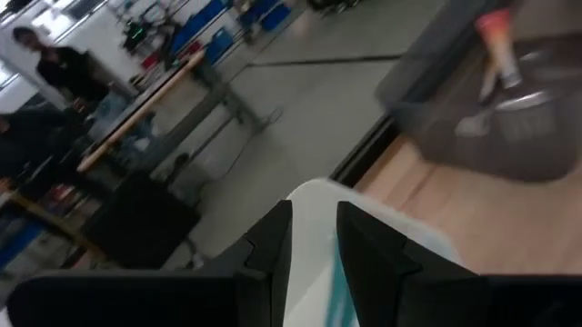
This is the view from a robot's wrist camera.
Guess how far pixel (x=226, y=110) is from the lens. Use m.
2.80
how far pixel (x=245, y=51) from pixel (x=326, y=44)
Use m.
2.38
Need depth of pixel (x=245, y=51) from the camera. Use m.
5.16
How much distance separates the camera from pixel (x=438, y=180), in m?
0.26
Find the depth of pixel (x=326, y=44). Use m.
3.23
